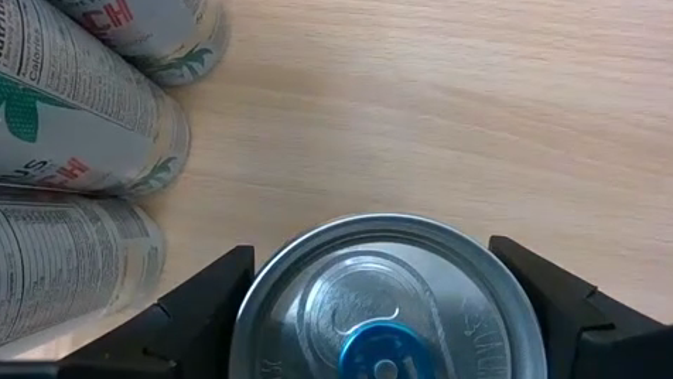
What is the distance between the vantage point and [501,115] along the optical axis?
22.6 cm

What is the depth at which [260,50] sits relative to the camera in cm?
23.0

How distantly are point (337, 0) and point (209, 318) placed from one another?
19.8 cm

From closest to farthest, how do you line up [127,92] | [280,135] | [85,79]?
[85,79]
[127,92]
[280,135]

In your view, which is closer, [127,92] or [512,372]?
[512,372]

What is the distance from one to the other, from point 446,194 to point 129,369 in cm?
18.9

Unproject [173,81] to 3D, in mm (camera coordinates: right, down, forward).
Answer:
(-80, -53, 219)

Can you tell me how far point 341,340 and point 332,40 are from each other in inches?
7.33

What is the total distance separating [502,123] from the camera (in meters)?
0.225

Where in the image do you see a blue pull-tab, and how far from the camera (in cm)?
(386, 333), 6.9 cm

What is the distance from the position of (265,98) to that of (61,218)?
0.377 feet

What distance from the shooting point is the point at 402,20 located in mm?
229

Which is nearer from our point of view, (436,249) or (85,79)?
(436,249)

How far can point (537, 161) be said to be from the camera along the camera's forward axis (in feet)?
0.734

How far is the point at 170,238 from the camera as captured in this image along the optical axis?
0.223 metres

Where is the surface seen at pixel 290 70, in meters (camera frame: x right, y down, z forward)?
(-0.023, -0.060, 0.229)

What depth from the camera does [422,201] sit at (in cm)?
22.3

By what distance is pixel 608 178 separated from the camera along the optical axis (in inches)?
8.76
